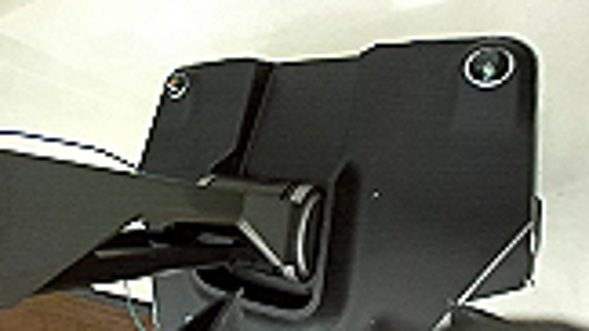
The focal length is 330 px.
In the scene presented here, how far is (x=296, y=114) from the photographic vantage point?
562mm

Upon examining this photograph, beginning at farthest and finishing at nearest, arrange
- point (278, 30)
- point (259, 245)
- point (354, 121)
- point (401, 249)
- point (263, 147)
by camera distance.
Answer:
point (278, 30) > point (263, 147) > point (354, 121) > point (401, 249) > point (259, 245)

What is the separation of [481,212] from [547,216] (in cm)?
30.1

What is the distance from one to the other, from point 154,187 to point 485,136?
37.6cm

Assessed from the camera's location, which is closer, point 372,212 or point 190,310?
point 372,212

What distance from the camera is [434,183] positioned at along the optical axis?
1.336ft

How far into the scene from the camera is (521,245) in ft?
1.18

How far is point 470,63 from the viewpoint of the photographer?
0.42m

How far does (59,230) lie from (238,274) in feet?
1.17

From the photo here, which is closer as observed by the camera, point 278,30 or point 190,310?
point 190,310

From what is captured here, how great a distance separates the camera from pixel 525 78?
39.8 cm

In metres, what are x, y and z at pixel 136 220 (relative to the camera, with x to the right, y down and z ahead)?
(-0.107, 0.037, 0.222)

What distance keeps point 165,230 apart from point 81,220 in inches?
5.82

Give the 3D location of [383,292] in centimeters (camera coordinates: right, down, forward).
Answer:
(10.6, 15.2, 38.9)

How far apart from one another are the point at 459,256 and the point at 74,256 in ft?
1.22

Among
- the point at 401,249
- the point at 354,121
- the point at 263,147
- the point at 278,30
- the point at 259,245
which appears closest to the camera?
the point at 259,245

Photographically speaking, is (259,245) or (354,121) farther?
(354,121)

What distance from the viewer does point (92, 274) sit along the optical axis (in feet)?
0.74

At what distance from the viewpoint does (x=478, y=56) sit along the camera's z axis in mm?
418

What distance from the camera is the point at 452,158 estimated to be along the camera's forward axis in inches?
16.04

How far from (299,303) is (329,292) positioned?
0.04 m

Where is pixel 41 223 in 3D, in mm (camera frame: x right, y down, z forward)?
(-140, 32, 181)

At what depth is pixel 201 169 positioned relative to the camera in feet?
1.86
